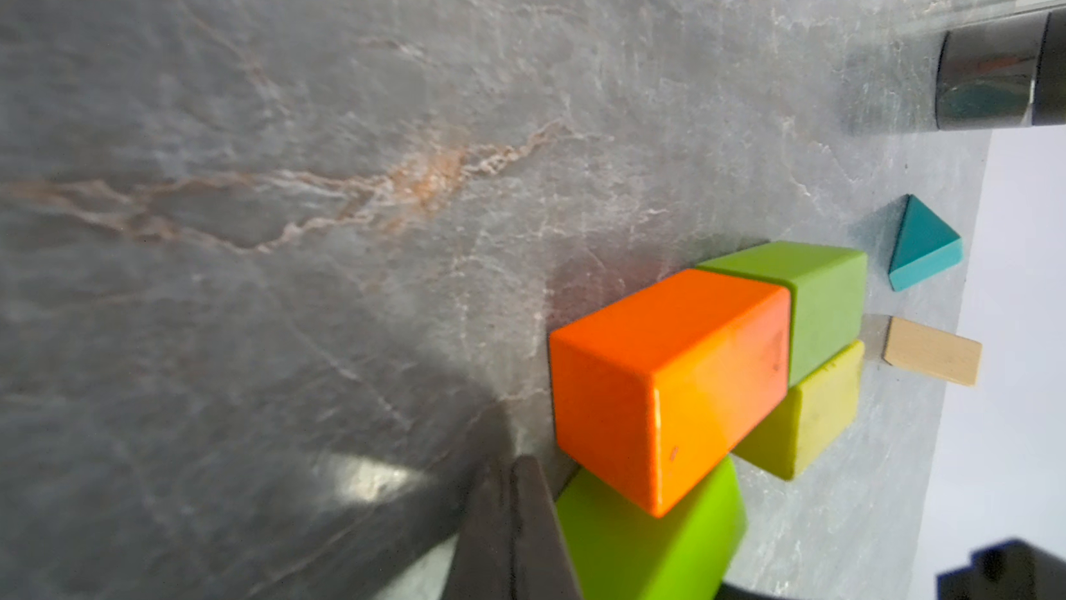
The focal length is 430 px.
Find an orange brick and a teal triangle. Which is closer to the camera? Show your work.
Orange brick: pixel (668, 370), depth ≈ 8.3 cm
Teal triangle: pixel (925, 233), depth ≈ 27.4 cm
Depths: 8.3 < 27.4
Closer to the camera: orange brick
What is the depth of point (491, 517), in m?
0.076
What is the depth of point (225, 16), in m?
0.060
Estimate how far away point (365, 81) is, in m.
0.073
